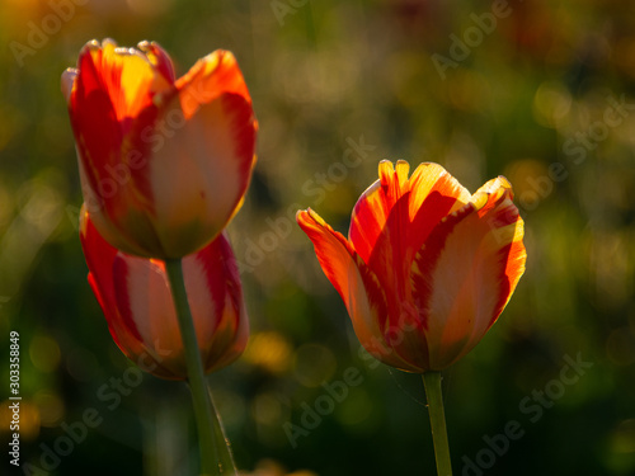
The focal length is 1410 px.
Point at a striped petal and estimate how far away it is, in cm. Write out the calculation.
Position in the image: (469, 272)
Opposite edges: (431, 368), (502, 180)
Size in pixels = √((502 − 431)² + (368 − 180)²) = 201 px
Physical size ≈ 5.9 cm
Depth = focal length × physical size ÷ size in pixels = 1410 × 5.9 ÷ 201 = 41.4 cm
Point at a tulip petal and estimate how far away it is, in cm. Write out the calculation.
Position in the image: (116, 136)
Opposite edges: (108, 42), (126, 250)
Size in pixels = √((126 − 108)² + (250 − 42)²) = 209 px
Physical size ≈ 5.9 cm
Depth = focal length × physical size ÷ size in pixels = 1410 × 5.9 ÷ 209 = 39.8 cm
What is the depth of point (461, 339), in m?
0.42
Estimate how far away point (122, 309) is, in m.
0.43
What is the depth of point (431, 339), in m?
0.42
